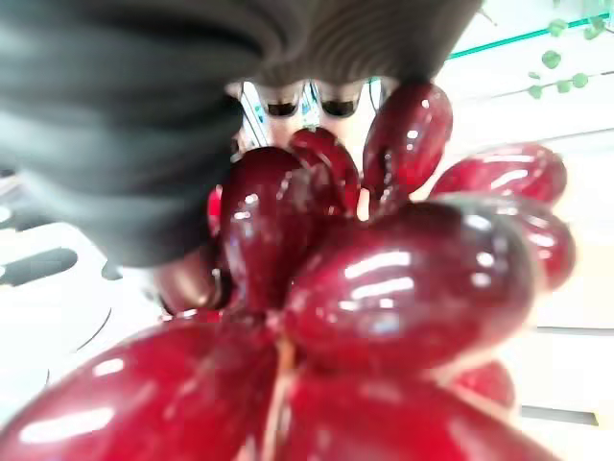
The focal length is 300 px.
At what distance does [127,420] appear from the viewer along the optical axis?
4.8 centimetres

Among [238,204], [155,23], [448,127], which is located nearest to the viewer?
[155,23]

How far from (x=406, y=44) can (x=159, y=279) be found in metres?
0.076

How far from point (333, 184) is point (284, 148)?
1.6cm

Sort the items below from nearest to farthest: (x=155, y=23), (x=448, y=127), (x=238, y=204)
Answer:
(x=155, y=23)
(x=238, y=204)
(x=448, y=127)

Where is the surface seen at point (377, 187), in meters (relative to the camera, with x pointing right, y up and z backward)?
(0.025, 0.017, -0.090)

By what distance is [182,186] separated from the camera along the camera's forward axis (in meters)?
0.057

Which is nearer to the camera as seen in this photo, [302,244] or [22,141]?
[22,141]

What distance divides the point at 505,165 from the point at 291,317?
68 mm

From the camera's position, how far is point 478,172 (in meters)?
0.082

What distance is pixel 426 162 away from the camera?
84 millimetres

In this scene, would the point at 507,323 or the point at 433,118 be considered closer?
the point at 507,323

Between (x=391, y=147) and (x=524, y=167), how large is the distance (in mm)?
33

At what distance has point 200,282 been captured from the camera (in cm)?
7.3

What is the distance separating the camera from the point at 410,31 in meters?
0.063

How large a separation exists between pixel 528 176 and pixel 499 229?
0.037 m

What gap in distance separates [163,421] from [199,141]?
4.7cm

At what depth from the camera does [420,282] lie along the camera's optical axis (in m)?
0.049

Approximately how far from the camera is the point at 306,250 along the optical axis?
6.6cm

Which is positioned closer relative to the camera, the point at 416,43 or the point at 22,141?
the point at 22,141

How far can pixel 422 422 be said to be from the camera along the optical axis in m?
0.049

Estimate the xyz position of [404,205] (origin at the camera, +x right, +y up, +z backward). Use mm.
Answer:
(22, 8, -60)

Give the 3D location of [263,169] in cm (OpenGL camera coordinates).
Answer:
(-0.6, 1.5, -6.2)
